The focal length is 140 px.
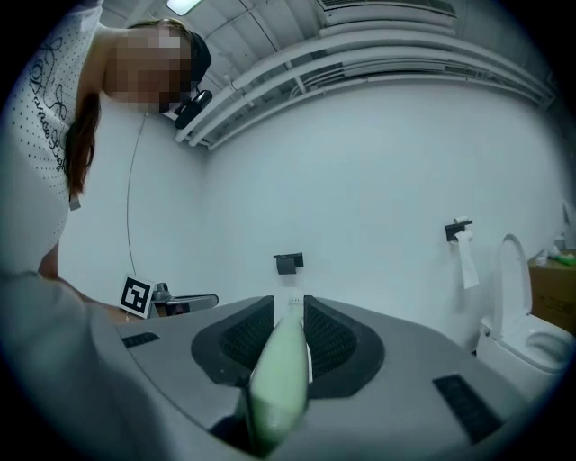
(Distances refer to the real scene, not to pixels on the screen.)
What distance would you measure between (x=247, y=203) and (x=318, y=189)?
620mm

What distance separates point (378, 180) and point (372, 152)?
0.712 feet

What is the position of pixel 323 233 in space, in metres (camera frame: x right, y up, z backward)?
(0.223, -0.020, -0.868)

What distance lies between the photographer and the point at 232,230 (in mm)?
1209

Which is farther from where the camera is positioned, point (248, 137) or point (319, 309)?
point (248, 137)

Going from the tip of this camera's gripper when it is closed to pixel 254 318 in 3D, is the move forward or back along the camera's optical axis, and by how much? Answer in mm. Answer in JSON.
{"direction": "back", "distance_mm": 29}

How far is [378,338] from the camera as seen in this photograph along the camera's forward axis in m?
0.045

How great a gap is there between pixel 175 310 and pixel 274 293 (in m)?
0.852

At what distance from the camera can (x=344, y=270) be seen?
788 millimetres

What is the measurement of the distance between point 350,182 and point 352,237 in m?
0.360

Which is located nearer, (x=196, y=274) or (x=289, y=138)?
(x=289, y=138)

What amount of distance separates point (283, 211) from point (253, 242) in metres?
0.359

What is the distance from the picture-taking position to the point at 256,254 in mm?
1069

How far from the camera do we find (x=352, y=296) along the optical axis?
0.746m

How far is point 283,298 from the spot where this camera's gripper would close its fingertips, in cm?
94.1

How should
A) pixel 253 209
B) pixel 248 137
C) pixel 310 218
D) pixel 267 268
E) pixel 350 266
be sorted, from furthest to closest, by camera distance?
1. pixel 248 137
2. pixel 253 209
3. pixel 267 268
4. pixel 310 218
5. pixel 350 266

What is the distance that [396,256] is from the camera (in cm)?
66.8

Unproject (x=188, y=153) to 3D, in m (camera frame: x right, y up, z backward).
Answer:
(-1.230, 0.943, -1.307)

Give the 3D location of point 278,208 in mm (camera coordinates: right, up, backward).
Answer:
(-81, 169, -1026)

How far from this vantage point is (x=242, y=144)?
4.275 feet

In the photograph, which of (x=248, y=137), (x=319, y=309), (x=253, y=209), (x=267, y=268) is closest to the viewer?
(x=319, y=309)

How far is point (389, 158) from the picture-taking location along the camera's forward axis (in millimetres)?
722

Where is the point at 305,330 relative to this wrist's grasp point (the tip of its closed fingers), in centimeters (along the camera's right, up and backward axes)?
(2.1, -3.1, 0.9)

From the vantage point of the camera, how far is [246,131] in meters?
1.315

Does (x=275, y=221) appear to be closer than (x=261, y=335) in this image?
No

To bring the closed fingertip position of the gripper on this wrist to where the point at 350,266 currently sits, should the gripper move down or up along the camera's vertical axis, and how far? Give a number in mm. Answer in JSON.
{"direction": "down", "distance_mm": 169}

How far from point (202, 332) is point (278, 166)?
1180 mm
